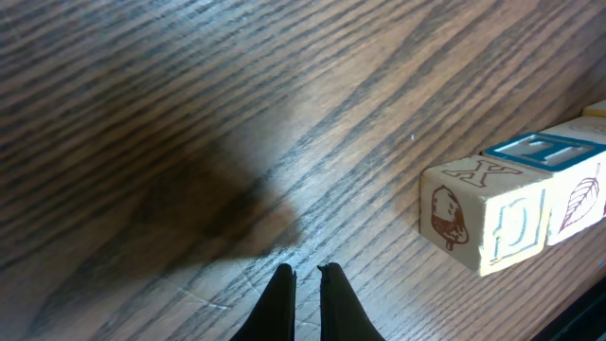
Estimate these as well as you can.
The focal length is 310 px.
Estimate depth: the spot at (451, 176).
~10.9 centimetres
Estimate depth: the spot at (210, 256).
~9.9 centimetres
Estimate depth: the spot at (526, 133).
~13.2 centimetres
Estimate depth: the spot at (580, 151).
~10.8 centimetres
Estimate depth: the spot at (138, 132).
~8.2 centimetres
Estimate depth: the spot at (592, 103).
~14.1 centimetres
